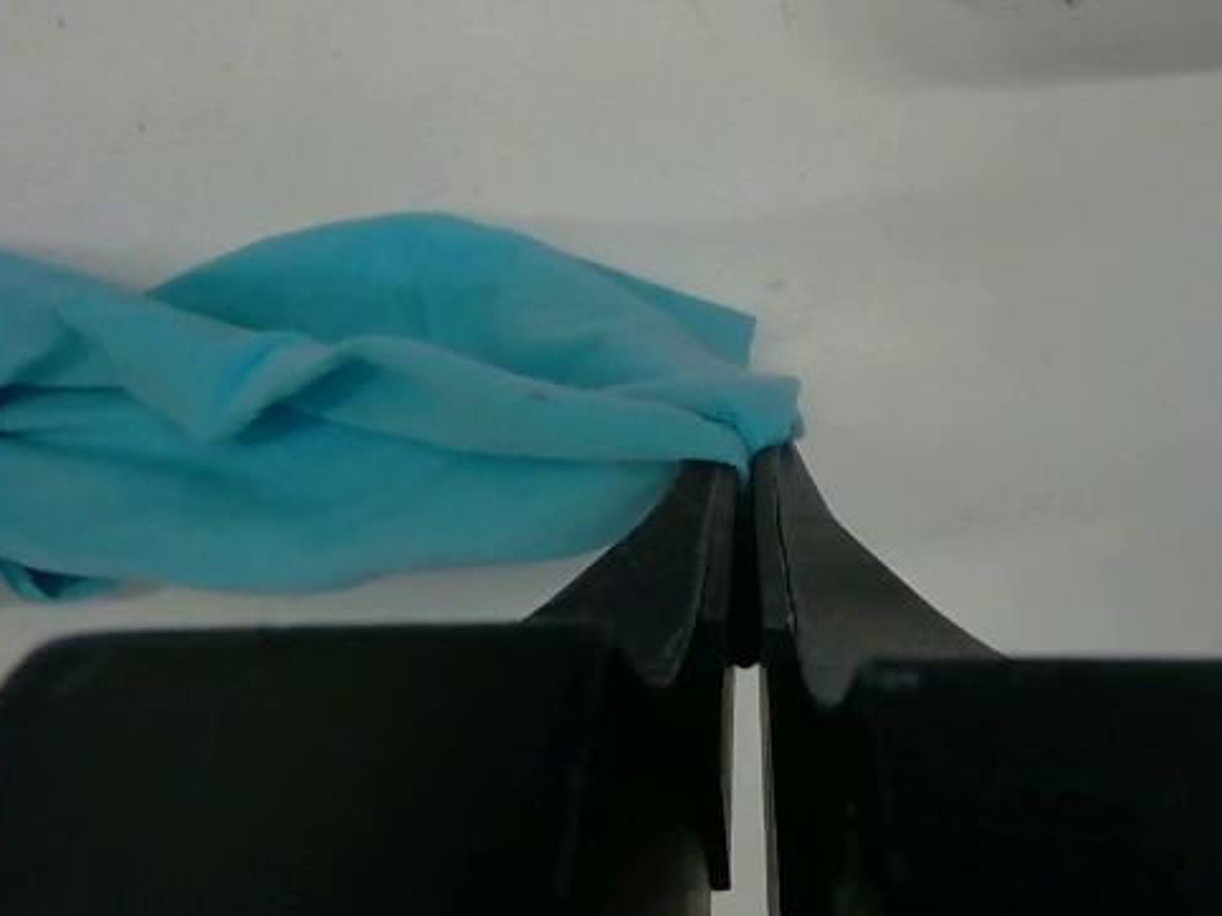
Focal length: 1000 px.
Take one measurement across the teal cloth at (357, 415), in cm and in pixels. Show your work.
Actual size: about 13.5 cm
Endpoints: (348, 224), (365, 577)
Size in the image = sqrt((365 - 348)^2 + (577 - 224)^2) = 353 px
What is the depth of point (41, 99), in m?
0.394
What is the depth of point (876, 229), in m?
0.439
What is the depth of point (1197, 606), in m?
0.436
